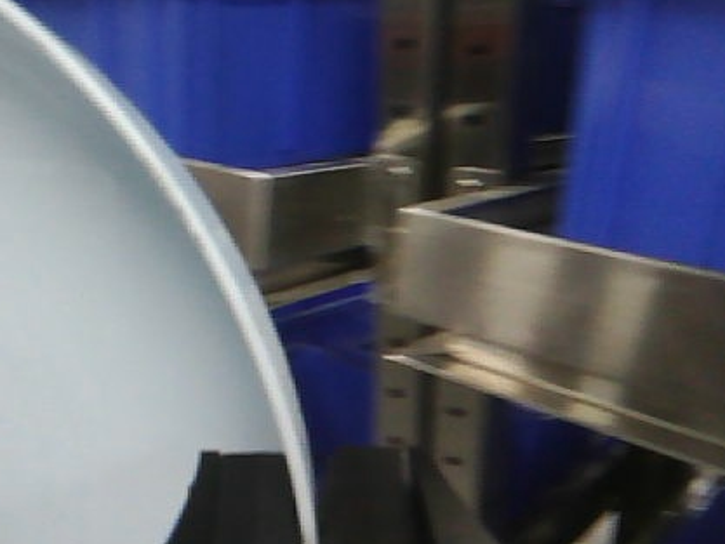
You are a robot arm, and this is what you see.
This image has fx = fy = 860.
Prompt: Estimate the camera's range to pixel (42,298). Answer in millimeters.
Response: 144

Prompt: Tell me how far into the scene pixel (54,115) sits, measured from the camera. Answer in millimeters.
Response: 135

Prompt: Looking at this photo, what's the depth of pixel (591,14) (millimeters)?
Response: 468

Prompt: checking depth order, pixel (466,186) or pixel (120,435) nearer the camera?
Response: pixel (120,435)

